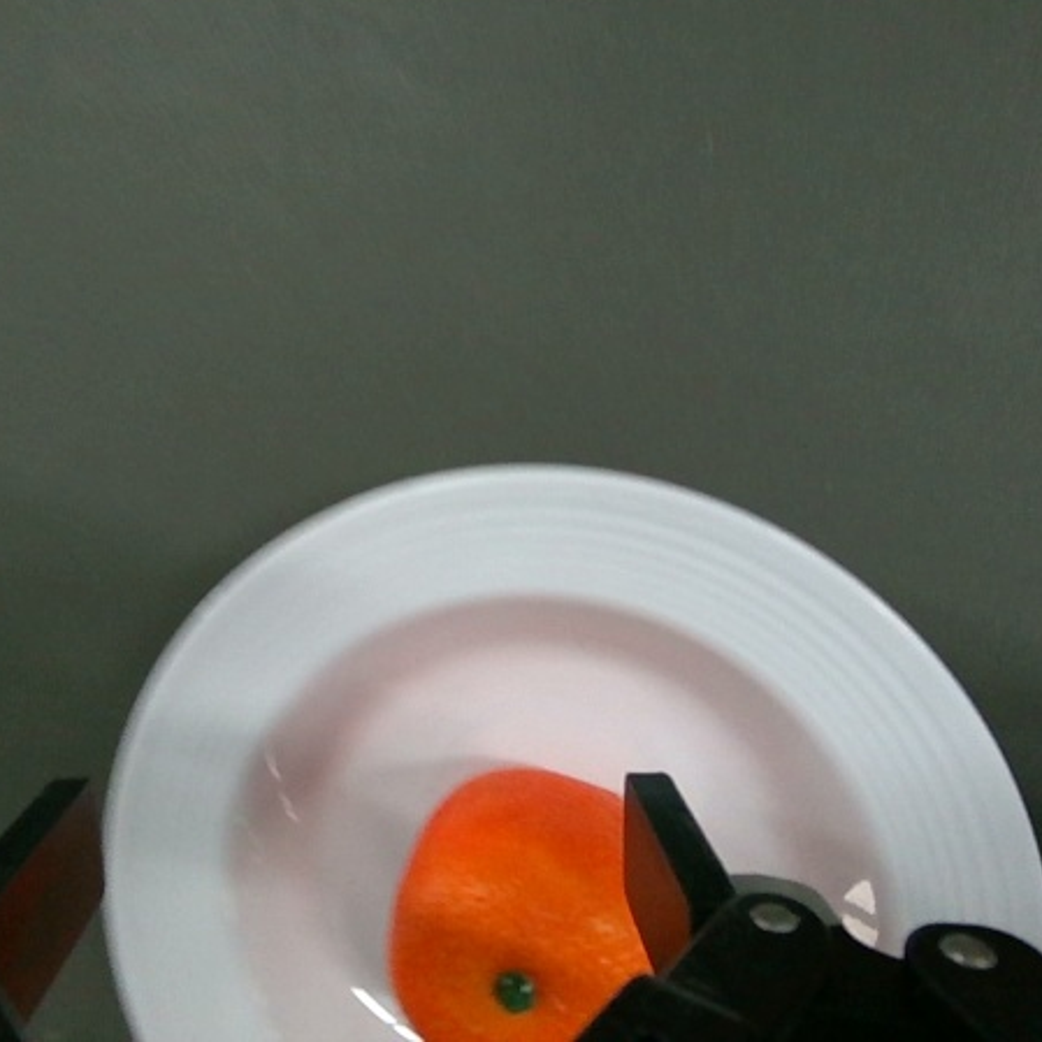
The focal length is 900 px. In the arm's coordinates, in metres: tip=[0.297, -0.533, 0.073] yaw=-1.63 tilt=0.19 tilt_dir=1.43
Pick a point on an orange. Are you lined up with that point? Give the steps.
Orange: at (514, 915)
Spot straight below the gripper: (427, 725)
Error right in the picture: about 0.025 m
Error up in the picture: about -0.028 m
Picture right, in the arm's axes = (cos(yaw), sin(yaw)) = (cos(-1.63), sin(-1.63)) = (-0.059, -0.998)
Picture up, in the arm's axes = (-sin(yaw), cos(yaw)) = (0.998, -0.059)
Move = error right * picture right + error up * picture up = 0.025 * (-0.059, -0.998) + (-0.028) * (0.998, -0.059) = (-0.029, -0.023) m
New position = tip + move = (0.297, -0.533) + (-0.029, -0.023) = (0.268, -0.556) m
Length of the move = sqrt((-0.029)^2 + (-0.023)^2) = 0.037 m
Lined up (within 0.02 m)? 0.037 >= 0.02, so no
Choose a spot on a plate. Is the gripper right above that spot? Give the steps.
Plate: at (370, 602)
Spot straight below the gripper: (427, 725)
Error right in the picture: about -0.011 m
Error up in the picture: about 0.033 m
Picture right, in the arm's axes = (cos(yaw), sin(yaw)) = (cos(-1.63), sin(-1.63)) = (-0.059, -0.998)
Picture up, in the arm's axes = (-sin(yaw), cos(yaw)) = (0.998, -0.059)
Move = error right * picture right + error up * picture up = -0.011 * (-0.059, -0.998) + 0.033 * (0.998, -0.059) = (0.034, 0.009) m
New position = tip + move = (0.297, -0.533) + (0.034, 0.009) = (0.331, -0.524) m
Length of the move = sqrt(0.034^2 + 0.009^2) = 0.035 m
Lined up (within 0.02 m)? 0.035 >= 0.02, so no
